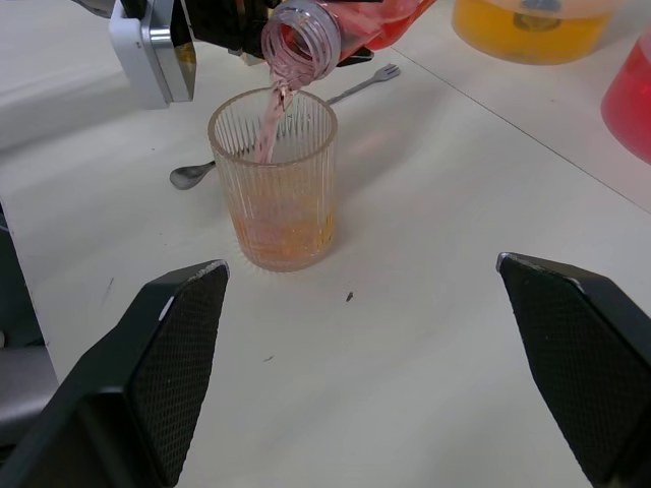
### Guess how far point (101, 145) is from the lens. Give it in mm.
The depth is 332 mm.

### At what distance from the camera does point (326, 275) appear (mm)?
Looks like 259 mm.

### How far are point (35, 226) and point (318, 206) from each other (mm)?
Roughly 206 mm.

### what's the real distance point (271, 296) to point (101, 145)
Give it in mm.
Close to 208 mm.

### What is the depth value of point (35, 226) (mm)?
Roughly 279 mm from the viewpoint.

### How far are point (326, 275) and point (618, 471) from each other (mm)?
Roughly 201 mm.

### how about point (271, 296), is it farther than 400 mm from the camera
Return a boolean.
false

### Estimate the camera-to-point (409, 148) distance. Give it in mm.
Depth: 333 mm.

